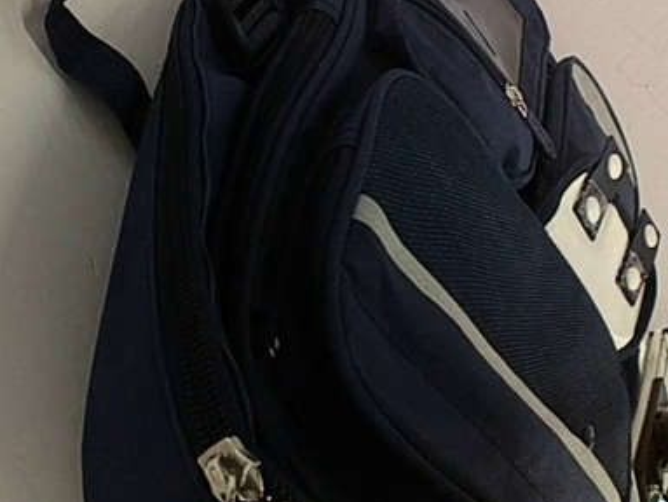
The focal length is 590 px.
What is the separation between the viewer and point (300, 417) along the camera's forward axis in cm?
13.9

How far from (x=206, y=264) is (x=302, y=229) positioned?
0.124ft

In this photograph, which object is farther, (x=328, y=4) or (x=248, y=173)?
(x=328, y=4)

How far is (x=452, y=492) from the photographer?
5.78 inches

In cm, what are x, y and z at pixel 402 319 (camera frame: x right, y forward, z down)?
(1.9, 16.1, 1.9)

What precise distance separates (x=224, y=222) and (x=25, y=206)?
6.4 centimetres

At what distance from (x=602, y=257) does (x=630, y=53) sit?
1.544 ft

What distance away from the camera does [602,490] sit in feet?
0.67

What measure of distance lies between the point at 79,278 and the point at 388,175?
9.9 centimetres

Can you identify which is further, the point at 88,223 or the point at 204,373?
the point at 88,223

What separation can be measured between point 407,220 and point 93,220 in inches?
3.87

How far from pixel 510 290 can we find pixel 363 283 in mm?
76

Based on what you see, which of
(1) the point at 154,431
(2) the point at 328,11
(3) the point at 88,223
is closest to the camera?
(1) the point at 154,431

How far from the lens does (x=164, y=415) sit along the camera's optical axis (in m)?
0.11

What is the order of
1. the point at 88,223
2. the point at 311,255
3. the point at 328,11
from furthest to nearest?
1. the point at 328,11
2. the point at 88,223
3. the point at 311,255

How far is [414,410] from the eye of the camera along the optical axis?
0.489 ft

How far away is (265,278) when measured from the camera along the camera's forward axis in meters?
0.15

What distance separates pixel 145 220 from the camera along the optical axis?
13.0cm

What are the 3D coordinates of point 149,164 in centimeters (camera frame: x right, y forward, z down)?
(-4.5, 14.0, -2.1)

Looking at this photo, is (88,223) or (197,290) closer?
(197,290)

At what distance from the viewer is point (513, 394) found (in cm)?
18.9

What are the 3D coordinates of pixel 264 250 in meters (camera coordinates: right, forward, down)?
(-0.018, 0.150, 0.000)

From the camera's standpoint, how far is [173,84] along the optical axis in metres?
0.16
